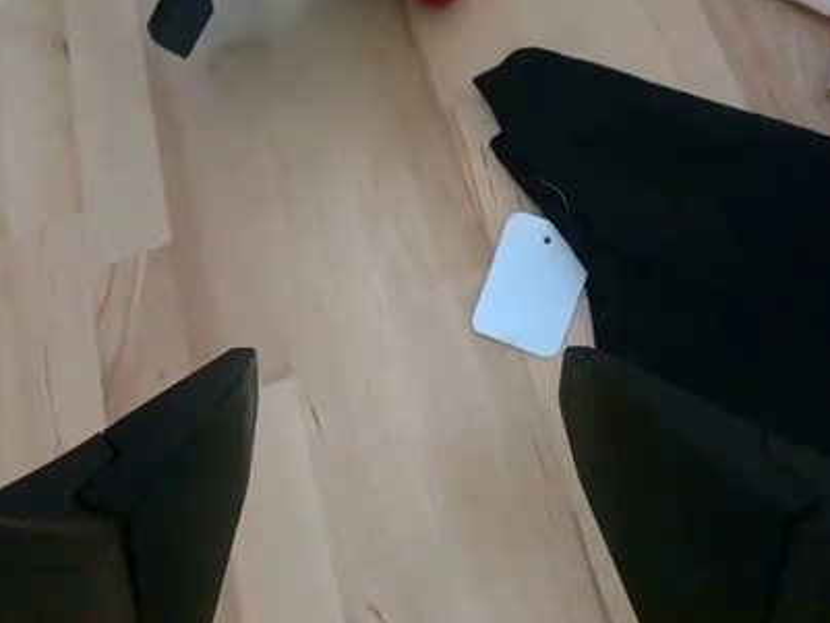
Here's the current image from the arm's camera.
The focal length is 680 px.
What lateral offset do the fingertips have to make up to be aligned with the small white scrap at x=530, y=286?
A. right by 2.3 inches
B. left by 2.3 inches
A.

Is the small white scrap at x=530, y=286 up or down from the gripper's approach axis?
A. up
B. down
B.

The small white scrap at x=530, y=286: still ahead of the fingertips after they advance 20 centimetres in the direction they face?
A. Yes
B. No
B.

